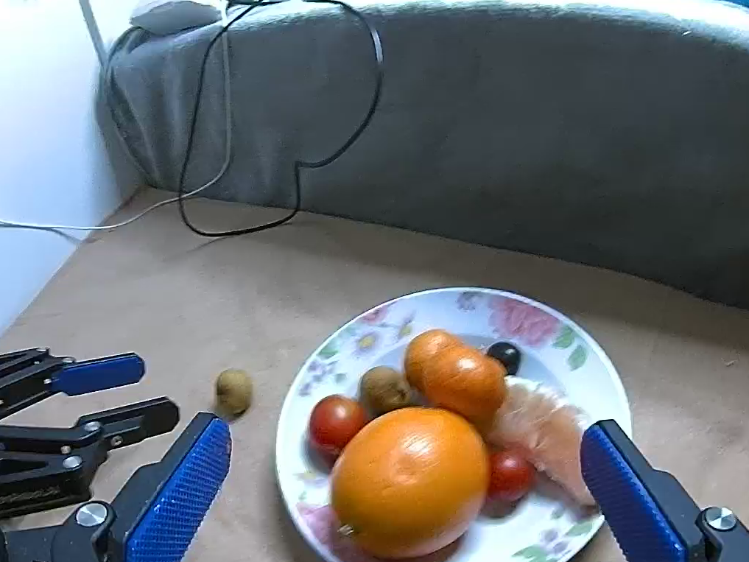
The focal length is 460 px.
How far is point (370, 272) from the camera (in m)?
0.34
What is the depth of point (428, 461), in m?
0.17
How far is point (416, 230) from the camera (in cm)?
37.1
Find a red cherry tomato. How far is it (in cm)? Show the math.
Position in the image: (339, 417)
Endpoints: (313, 446), (354, 399)
Size in the image = sqrt((354 - 313)**2 + (446 - 399)**2) = 62 px
Physical size ~ 3.1 cm
Depth = focal length * physical size / size in the image = 460 * 3.1 / 62 = 23.0 cm
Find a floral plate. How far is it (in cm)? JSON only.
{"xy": [502, 553], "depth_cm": 17.3}
